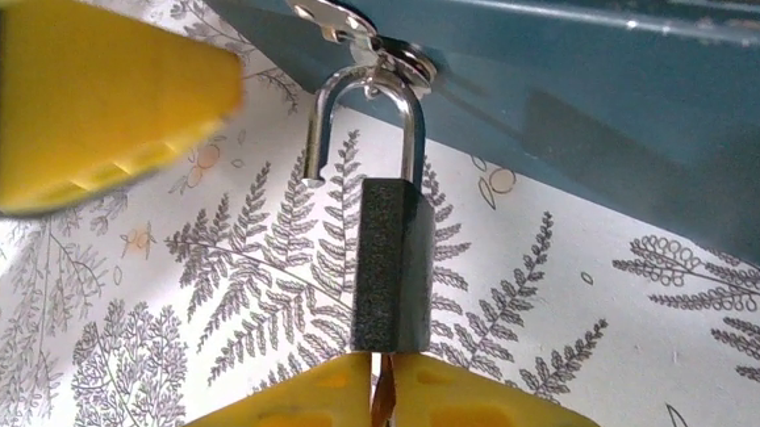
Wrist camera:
Decreasing the gripper's distance from the blue painted tin at pixel column 583, row 120 requires a lateral move to the right.
Since the blue painted tin at pixel column 583, row 120 won't move, the padlock at pixel column 392, row 264 must go to the right in the image to meet it.
In the frame, the blue painted tin at pixel column 583, row 120 relative to the key at pixel column 381, row 413 is on the right.
